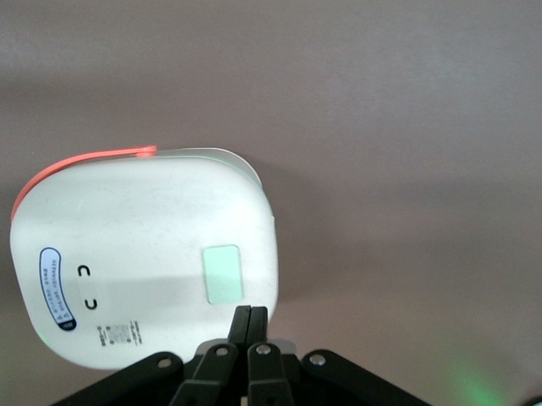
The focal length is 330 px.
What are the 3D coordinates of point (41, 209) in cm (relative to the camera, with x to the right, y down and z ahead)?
(-15.4, 0.4, 21.3)

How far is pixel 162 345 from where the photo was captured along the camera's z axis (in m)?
0.239

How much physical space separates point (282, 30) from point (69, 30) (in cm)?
22.8

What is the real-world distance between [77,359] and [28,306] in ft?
0.174

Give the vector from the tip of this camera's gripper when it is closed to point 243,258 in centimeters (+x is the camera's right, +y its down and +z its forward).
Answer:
(-1.2, -1.5, 7.4)

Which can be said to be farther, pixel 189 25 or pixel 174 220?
pixel 189 25

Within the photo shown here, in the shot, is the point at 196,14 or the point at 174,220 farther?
the point at 196,14

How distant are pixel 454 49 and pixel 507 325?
395mm

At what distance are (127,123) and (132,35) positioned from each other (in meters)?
0.094

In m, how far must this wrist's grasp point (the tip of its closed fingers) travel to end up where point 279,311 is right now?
0.303

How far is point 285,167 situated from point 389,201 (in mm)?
142

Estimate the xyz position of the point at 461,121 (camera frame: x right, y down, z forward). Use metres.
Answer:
(0.229, -0.101, 0.398)

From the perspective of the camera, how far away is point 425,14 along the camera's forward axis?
1.201 ft

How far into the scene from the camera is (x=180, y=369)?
4.24 inches

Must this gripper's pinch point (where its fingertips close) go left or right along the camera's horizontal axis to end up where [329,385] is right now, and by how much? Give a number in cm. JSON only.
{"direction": "right", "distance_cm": 2.5}

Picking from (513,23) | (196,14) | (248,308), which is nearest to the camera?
(248,308)

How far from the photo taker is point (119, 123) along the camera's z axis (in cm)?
37.1

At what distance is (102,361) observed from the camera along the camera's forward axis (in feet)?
0.795

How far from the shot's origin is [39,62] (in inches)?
13.81

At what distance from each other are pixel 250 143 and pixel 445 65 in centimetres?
24.8

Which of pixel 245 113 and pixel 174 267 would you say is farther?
pixel 245 113

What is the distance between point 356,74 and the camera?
0.377 meters

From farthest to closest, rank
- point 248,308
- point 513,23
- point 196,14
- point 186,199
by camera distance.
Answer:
point 513,23 > point 196,14 > point 186,199 > point 248,308

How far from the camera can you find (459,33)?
1.225 feet

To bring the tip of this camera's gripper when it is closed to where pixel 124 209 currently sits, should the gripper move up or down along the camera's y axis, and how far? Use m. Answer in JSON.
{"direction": "up", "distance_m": 0.049}

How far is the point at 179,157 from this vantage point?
0.735 feet

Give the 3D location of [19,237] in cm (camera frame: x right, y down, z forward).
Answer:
(-17.1, 2.3, 21.6)
